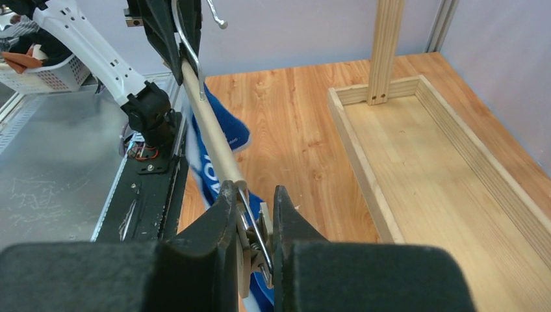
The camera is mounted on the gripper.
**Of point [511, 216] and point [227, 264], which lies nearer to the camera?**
Should be point [227, 264].

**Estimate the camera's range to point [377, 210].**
About 46.9 cm.

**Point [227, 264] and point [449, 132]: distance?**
Best guess: 64.8 cm.

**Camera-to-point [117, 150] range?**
67.5 cm from the camera.

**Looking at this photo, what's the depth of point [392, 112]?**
The depth is 66.6 cm.

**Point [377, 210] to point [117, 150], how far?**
About 59.8 cm apart.

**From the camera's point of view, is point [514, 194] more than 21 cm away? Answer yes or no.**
yes

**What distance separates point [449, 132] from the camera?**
Somewhere near 58.9 cm.

